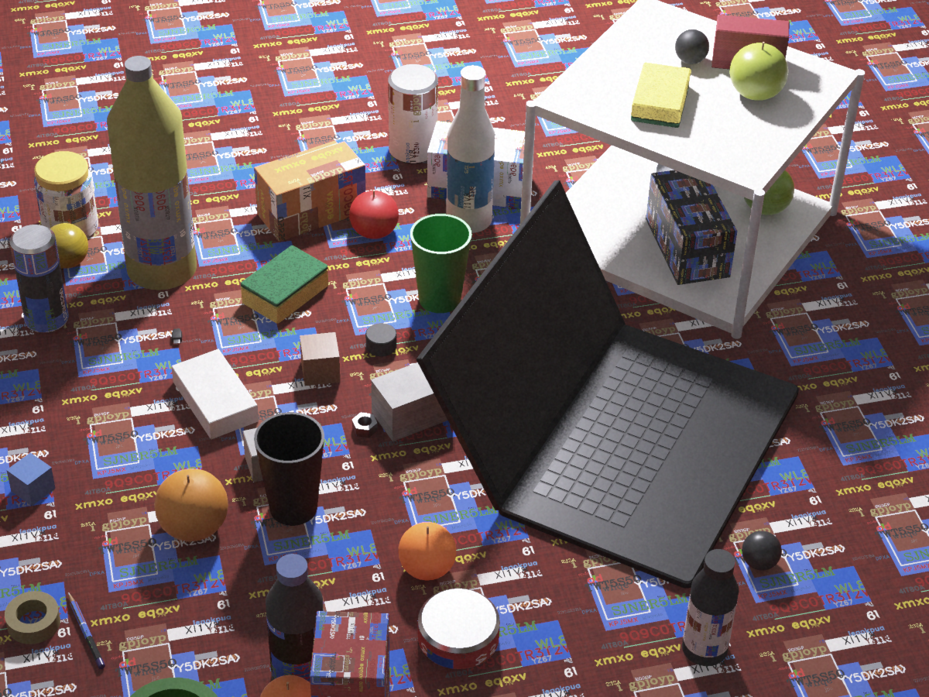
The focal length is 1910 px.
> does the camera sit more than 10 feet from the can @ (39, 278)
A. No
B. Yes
A
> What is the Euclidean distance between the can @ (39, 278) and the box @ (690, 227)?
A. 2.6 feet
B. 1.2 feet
A
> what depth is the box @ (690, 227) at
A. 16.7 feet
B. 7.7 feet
B
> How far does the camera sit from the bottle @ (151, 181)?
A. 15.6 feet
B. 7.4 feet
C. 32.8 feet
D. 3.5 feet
B
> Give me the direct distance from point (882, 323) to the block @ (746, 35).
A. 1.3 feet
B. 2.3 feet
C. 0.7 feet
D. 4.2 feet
A
